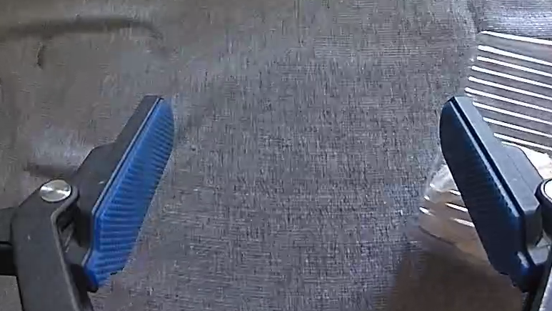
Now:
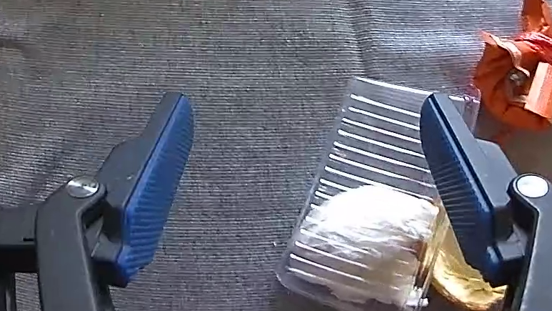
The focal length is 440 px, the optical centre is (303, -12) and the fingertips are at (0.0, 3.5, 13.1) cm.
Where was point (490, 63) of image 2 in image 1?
out of view
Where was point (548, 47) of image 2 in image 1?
out of view
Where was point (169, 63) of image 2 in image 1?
[299, 41]
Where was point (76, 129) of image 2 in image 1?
[204, 102]
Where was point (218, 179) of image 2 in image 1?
[347, 149]
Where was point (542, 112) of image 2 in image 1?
out of view
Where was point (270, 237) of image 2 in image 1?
[397, 205]
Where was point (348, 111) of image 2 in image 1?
[470, 82]
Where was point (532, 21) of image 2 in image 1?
out of view
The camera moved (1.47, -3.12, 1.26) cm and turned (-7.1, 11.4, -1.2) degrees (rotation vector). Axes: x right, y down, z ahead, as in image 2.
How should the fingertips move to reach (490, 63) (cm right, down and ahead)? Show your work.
In image 1: out of view, so can't triangulate
Depth by eye ≈ 17.8 cm
Right of the camera ≈ 8.2 cm
Down from the camera ≈ 3.3 cm
From the fingertips = (right, down, depth) - fingertips = (8.2, 3.3, 17.8) - (0.0, 3.5, 13.1) = (8.2, -0.2, 4.7) cm
Would closing now pinch that exact spot? no
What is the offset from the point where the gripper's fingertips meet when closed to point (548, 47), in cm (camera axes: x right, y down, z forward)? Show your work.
In image 1: out of view, so can't triangulate
Depth by eye ≈ 18.4 cm
Right of the camera ≈ 11.6 cm
Down from the camera ≈ 2.8 cm
From the fingertips = (right, down, depth) - fingertips = (11.6, 2.8, 18.4) - (0.0, 3.5, 13.1) = (11.6, -0.7, 5.3) cm
Would closing now pinch that exact spot? no
